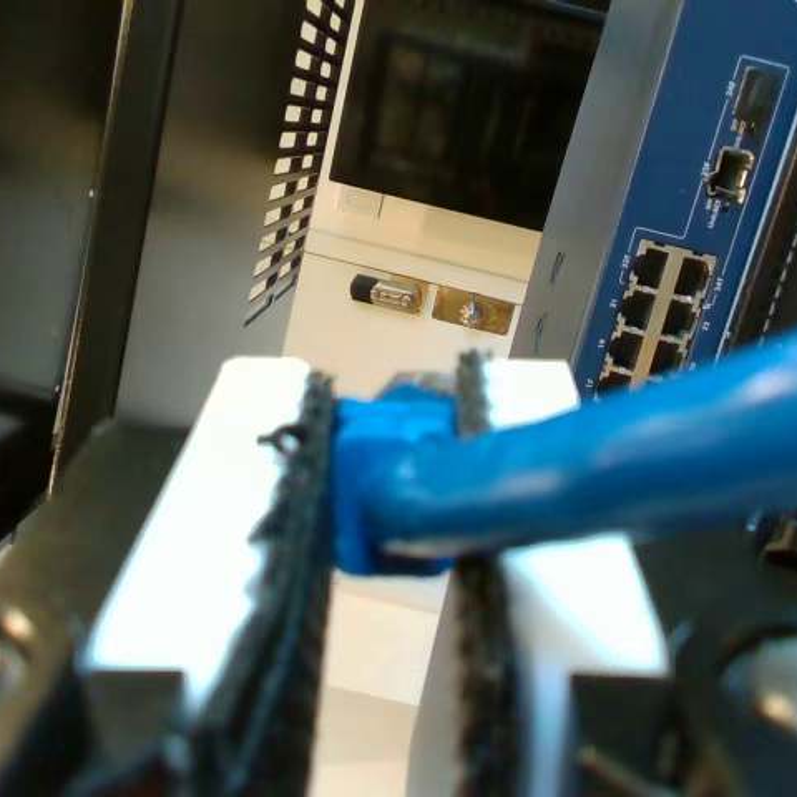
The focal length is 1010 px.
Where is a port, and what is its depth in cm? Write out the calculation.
Location: (726, 183)
Edges: (723, 198), (734, 148)
Span in pixels = √((734 − 723)² + (198 − 148)²) = 51 px
True span ≈ 1.6 cm
Depth = focal length × true span / span in pixels = 1010 × 1.6 / 51 = 31.7 cm
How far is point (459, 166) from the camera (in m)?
2.747
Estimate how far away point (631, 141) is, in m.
0.334
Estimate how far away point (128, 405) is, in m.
0.364
